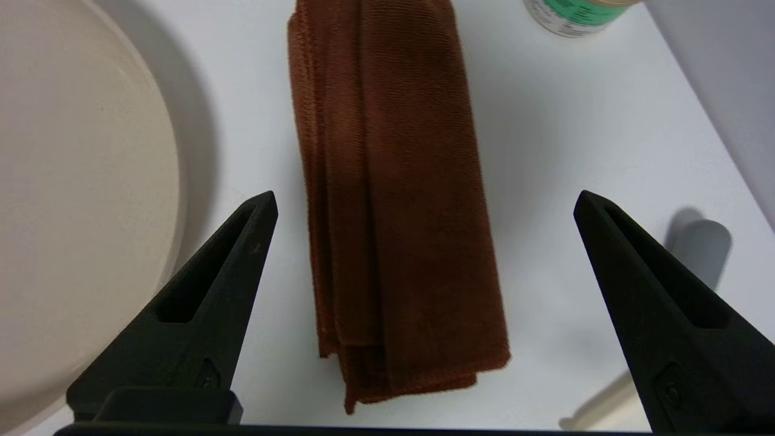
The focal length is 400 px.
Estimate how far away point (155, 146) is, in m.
0.191
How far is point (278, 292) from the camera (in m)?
0.204
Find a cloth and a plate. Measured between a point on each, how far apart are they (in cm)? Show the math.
Cloth: pixel (393, 200), depth ≈ 17.1 cm
Plate: pixel (73, 200), depth ≈ 18.4 cm
Difference across the image ≈ 15.1 cm
Depth difference = 18.4 - 17.1 = 1.3 cm
Distance = sqrt(difference across the image^2 + depth difference^2) = sqrt(15.1^2 + 1.3^2) = 15.2 cm
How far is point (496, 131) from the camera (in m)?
0.234
